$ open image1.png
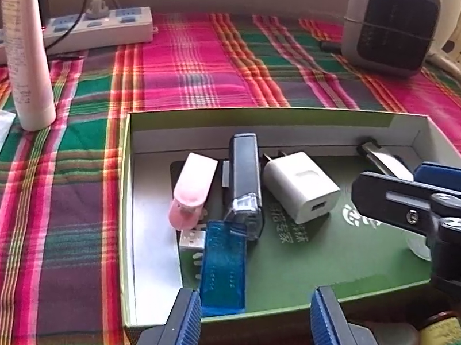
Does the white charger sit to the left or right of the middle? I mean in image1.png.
right

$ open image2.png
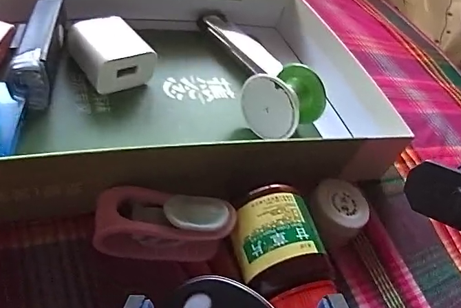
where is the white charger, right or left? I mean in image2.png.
left

